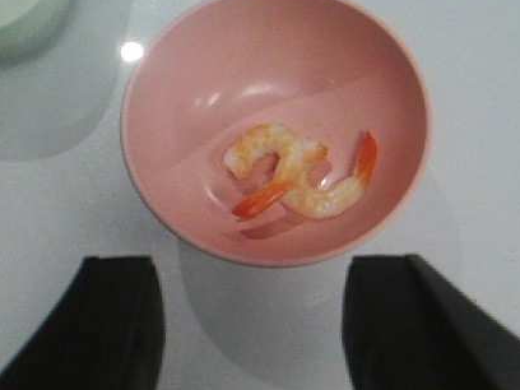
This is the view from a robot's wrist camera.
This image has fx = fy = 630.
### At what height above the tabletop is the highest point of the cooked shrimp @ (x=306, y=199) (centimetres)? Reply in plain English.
It reaches 2.3 centimetres.

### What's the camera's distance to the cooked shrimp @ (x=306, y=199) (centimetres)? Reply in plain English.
29.6 centimetres, roughly.

